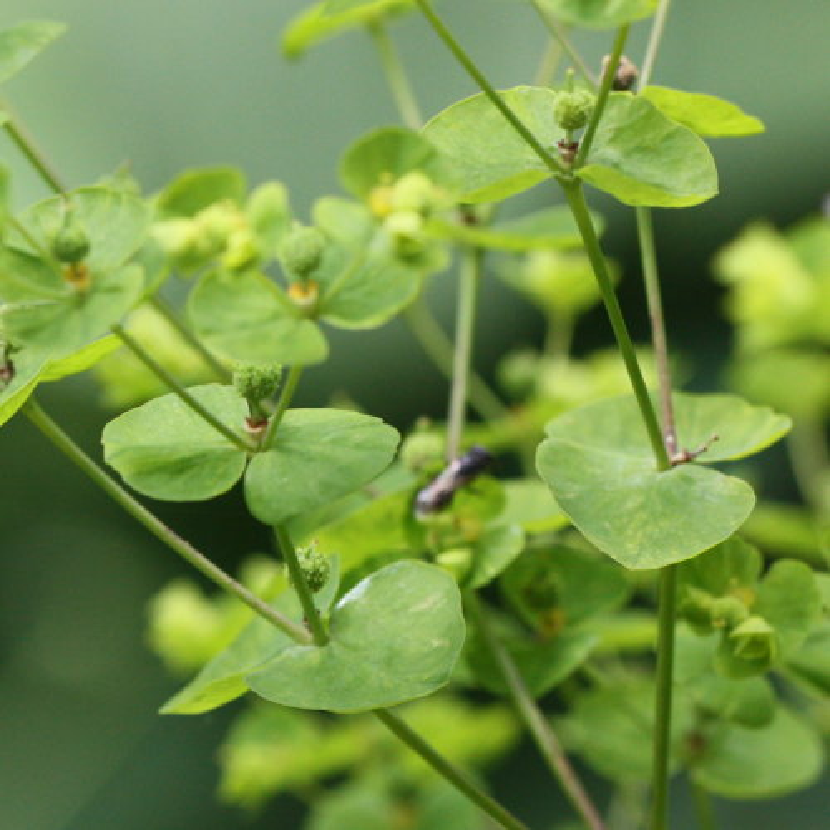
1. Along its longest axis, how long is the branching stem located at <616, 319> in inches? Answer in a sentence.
End to end, the branching stem located at <616, 319> spans about 0.7 inches.
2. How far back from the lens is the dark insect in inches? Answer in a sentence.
The dark insect lies at roughly 5.6 inches from the camera.
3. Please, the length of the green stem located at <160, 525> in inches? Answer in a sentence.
The estimate for the length of the green stem located at <160, 525> is 0.8 inches.
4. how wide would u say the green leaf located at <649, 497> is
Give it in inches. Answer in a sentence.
In reality, the green leaf located at <649, 497> is 0.4 inches wide.
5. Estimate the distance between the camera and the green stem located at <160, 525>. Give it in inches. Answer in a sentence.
The camera sees the green stem located at <160, 525> at a depth of 4.8 inches.
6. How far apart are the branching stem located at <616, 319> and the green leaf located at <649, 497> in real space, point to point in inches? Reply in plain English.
Straight-line distance, the branching stem located at <616, 319> to the green leaf located at <649, 497>: 0.5 inches.
